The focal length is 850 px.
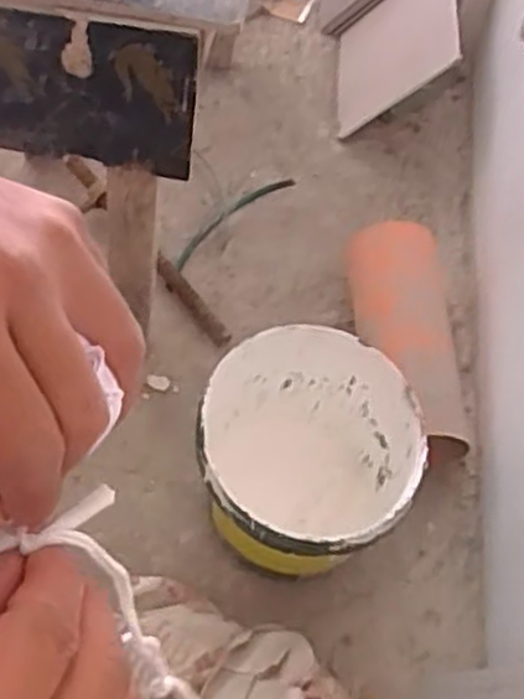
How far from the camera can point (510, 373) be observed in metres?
1.273

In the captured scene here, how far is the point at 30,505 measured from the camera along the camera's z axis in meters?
0.248

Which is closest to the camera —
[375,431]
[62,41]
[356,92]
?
[62,41]

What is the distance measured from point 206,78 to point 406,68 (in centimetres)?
45.3

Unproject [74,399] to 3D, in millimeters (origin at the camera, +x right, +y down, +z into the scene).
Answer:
(-53, 14, 241)

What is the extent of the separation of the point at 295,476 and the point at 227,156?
30.92 inches

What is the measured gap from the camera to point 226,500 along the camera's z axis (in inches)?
46.14

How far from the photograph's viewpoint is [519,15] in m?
1.521

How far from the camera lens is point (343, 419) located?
1449 millimetres

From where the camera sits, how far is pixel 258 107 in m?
1.943

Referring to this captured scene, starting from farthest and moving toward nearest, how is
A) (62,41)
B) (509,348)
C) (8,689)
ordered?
(509,348), (62,41), (8,689)

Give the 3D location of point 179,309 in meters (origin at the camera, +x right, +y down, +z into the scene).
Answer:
(-0.160, -0.080, 1.625)

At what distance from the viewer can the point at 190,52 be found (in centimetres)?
85.7

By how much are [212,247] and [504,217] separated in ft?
1.892

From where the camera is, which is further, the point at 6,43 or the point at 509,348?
the point at 509,348

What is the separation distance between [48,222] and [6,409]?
59 mm

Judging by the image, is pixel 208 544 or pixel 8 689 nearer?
pixel 8 689

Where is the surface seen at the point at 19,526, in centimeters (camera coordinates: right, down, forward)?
(-7.2, 5.1, 25.7)

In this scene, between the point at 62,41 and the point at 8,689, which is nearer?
the point at 8,689

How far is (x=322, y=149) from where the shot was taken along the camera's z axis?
1864mm

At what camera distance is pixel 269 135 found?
1.883 metres

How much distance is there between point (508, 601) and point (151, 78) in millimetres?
860

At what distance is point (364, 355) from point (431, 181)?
27.18 inches
